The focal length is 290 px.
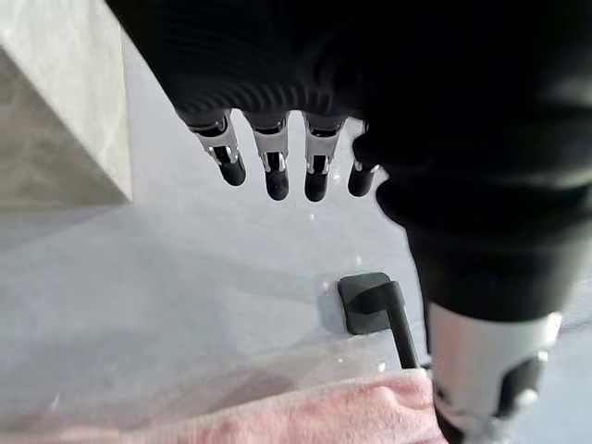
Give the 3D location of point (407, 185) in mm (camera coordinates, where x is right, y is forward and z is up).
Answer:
(23, 64, 12)

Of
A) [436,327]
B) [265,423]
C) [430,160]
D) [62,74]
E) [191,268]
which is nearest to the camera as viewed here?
[430,160]

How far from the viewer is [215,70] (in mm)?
70

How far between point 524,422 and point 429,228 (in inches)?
17.27

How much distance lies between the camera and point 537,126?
1.83 inches

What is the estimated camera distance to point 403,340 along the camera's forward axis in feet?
0.959

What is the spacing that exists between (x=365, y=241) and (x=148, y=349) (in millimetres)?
279

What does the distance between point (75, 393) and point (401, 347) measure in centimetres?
31.3

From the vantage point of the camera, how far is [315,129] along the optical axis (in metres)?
0.128

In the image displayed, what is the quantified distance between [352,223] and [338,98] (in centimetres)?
32.8

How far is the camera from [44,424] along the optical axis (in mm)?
254

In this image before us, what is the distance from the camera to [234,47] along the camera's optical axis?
0.202 feet

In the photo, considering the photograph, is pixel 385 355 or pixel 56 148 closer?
pixel 56 148

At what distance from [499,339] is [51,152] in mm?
279

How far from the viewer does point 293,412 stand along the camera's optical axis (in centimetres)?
24.1

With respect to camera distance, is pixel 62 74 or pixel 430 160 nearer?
pixel 430 160

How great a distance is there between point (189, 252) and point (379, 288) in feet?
0.745

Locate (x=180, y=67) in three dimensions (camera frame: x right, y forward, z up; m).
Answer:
(-0.030, 0.070, 0.042)

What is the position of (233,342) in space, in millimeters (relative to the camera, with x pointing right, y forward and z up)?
(-74, 310, -110)

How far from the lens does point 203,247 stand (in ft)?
1.094

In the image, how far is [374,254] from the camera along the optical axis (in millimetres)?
381

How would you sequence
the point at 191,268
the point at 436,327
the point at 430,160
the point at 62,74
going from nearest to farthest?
the point at 430,160 → the point at 436,327 → the point at 62,74 → the point at 191,268
